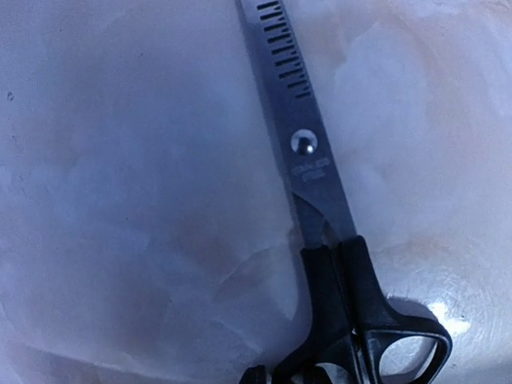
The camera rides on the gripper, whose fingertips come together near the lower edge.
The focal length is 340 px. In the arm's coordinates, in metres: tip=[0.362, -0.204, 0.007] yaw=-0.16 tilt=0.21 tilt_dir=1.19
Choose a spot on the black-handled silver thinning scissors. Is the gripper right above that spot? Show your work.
Black-handled silver thinning scissors: pixel (356, 326)
Where the gripper would land: (285, 380)
Gap right in the image ≈ 0.020 m
Gap up in the image ≈ 0.021 m
Image right, in the arm's axes = (cos(yaw), sin(yaw)) = (cos(-0.16), sin(-0.16)) = (0.987, -0.159)
Image up, in the arm's axes = (-sin(yaw), cos(yaw)) = (0.159, 0.987)
Move = gap right · image right + gap up · image up = 0.020 · (0.987, -0.159) + 0.021 · (0.159, 0.987) = (0.023, 0.018) m
Target = tip + move = (0.362, -0.204) + (0.023, 0.018) = (0.385, -0.186) m
Distance to move = √(0.023² + 0.018²) = 0.029 m
Lined up (within 0.02 m)? 0.029 ≥ 0.02, so no
